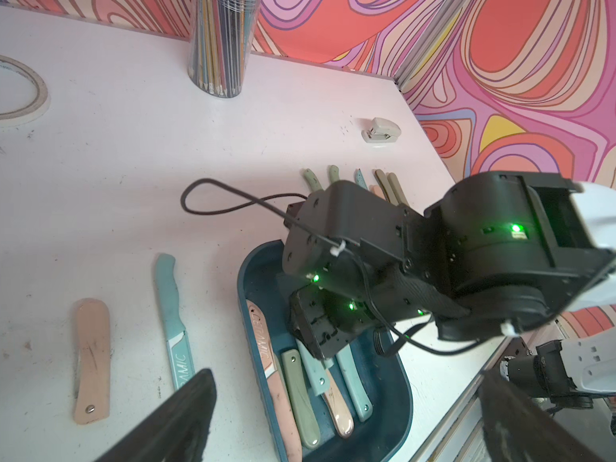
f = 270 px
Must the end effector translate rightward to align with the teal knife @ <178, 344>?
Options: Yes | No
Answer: No
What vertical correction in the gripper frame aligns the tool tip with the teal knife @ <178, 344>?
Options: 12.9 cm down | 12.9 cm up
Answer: 12.9 cm down
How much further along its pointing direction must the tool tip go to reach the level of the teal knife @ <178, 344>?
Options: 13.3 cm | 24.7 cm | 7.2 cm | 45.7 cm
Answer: 13.3 cm
